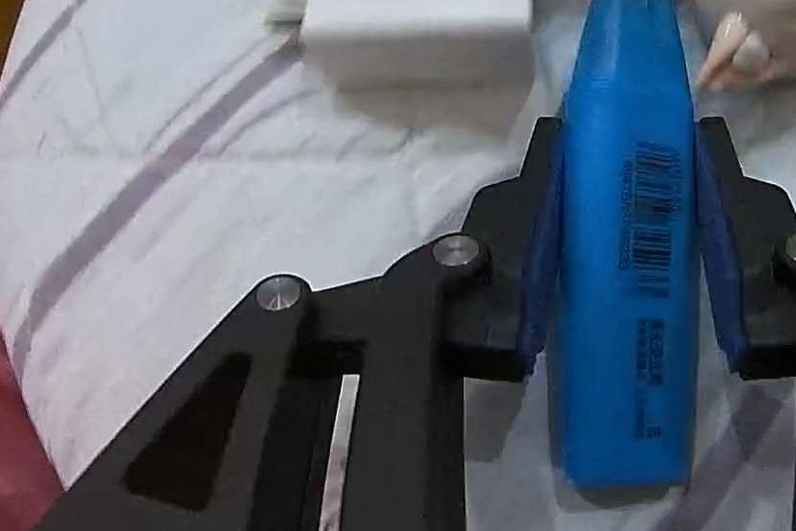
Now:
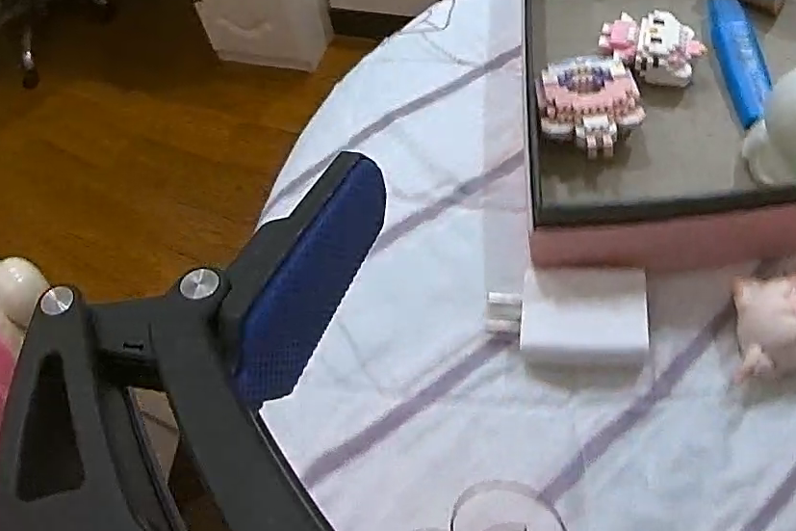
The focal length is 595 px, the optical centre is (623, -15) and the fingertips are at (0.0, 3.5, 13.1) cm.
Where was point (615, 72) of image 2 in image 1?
out of view
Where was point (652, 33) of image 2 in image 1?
out of view
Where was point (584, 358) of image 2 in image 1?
[421, 51]
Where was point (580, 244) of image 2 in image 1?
out of view
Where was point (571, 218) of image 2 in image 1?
out of view
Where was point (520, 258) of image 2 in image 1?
out of view
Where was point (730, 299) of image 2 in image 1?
out of view
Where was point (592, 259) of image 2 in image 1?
out of view
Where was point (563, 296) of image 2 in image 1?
out of view
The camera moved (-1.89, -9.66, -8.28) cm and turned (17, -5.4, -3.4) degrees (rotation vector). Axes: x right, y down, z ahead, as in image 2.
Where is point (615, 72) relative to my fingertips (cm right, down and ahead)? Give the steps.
In image 1: out of view, so can't triangulate
Depth ≈ 30.5 cm
Right of the camera = (x - centre x) * depth / focal length = (615 - 623) * 30.5 / 595 = -0.4 cm
Down from the camera = (y - centre y) * depth / focal length = (72 - (-15)) * 30.5 / 595 = 4.5 cm
From the fingertips = (right, down, depth) - fingertips = (-0.4, 4.5, 30.5) - (0.0, 3.5, 13.1) = (-0.4, 1.0, 17.4) cm
Between the fingers? no
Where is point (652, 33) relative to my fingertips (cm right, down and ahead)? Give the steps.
In image 1: out of view, so can't triangulate
Depth ≈ 33.0 cm
Right of the camera = (x - centre x) * depth / focal length = (652 - 623) * 33.0 / 595 = 1.6 cm
Down from the camera = (y - centre y) * depth / focal length = (33 - (-15)) * 33.0 / 595 = 2.7 cm
From the fingertips = (right, down, depth) - fingertips = (1.6, 2.7, 33.0) - (0.0, 3.5, 13.1) = (1.6, -0.8, 19.9) cm
Between the fingers? no
